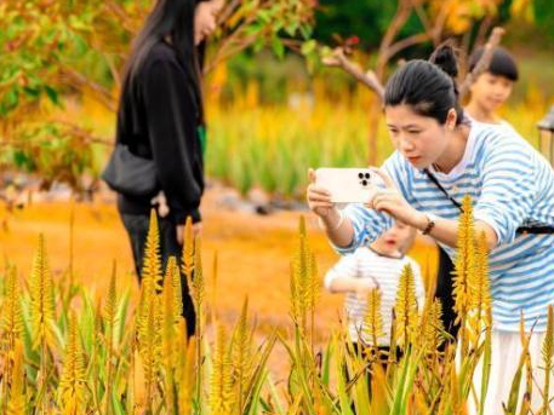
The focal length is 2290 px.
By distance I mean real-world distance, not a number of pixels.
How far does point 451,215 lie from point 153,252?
68.7 inches

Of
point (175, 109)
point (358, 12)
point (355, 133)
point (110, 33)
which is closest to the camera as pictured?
point (175, 109)

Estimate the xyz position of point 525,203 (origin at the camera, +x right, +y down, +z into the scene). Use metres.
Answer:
(0.56, -0.01, 5.18)

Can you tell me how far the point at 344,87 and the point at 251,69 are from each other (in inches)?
69.7

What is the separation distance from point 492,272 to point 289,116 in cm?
1687

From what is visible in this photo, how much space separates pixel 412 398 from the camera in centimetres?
519

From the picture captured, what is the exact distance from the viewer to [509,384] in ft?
18.7

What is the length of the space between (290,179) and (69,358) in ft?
52.1

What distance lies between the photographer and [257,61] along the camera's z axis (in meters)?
33.7

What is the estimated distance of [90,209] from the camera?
731 inches

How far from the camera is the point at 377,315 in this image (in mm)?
4326

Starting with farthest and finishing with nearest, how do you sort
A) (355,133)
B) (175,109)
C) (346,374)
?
(355,133) > (175,109) > (346,374)

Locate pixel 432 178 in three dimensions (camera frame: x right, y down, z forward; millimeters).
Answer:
(378, -71, 5590)

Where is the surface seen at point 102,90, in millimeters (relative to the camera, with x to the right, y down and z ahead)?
(-1067, -719, 13990)

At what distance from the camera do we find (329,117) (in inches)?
867

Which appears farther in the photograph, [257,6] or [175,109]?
[257,6]

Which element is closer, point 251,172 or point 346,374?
point 346,374

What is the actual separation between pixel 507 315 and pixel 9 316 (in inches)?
68.4

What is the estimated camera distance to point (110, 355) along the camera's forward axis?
4.35m

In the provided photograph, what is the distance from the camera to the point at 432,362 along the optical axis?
4.80m

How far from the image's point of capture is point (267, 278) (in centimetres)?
1425

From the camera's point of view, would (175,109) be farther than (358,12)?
No

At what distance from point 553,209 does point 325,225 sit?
21.8 inches
